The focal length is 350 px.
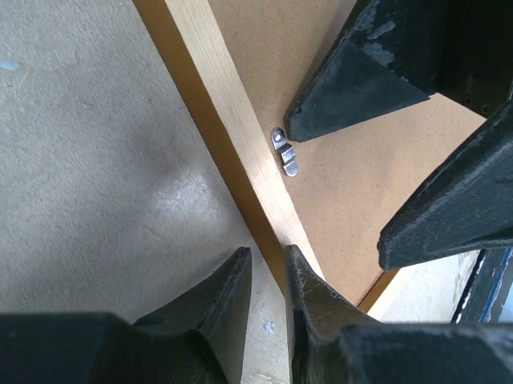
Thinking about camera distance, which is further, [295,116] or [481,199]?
[295,116]

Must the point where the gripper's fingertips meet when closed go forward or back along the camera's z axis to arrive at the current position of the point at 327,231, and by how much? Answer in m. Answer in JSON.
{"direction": "forward", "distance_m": 0.031}

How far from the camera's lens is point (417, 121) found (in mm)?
216

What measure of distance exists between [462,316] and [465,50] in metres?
0.31

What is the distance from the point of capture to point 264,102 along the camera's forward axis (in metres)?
0.14

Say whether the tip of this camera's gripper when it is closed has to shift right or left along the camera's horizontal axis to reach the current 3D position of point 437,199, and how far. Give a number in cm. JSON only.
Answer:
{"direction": "right", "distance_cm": 3.9}

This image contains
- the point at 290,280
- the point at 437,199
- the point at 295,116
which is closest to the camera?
the point at 437,199

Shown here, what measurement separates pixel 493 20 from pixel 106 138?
0.15 m

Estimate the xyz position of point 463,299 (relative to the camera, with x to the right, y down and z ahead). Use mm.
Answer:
(218, 113, 340)

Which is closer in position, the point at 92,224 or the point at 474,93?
the point at 92,224

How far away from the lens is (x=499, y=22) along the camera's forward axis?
12.0 centimetres

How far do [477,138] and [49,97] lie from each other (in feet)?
0.39

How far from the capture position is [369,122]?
187 millimetres

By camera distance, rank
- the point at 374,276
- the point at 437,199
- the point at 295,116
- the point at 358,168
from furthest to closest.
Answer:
the point at 374,276 → the point at 358,168 → the point at 295,116 → the point at 437,199

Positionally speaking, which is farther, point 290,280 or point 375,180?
point 375,180

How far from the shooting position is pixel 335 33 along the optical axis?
0.533 feet

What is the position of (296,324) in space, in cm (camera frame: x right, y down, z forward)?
(0.8, 2.7, 7.0)

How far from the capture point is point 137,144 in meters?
0.13

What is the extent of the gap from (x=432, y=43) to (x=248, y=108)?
8.8 centimetres

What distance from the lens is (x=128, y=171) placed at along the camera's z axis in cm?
12.5

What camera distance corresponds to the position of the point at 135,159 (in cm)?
12.6

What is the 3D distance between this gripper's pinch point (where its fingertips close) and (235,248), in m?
0.02

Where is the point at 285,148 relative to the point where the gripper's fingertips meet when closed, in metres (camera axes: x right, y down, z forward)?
(0.008, -0.046, 0.005)

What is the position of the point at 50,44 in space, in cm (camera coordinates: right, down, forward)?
(-6.1, -4.4, 10.7)

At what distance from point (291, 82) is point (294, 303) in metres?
0.10

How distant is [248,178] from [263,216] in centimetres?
1.9

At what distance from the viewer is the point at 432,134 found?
231 mm
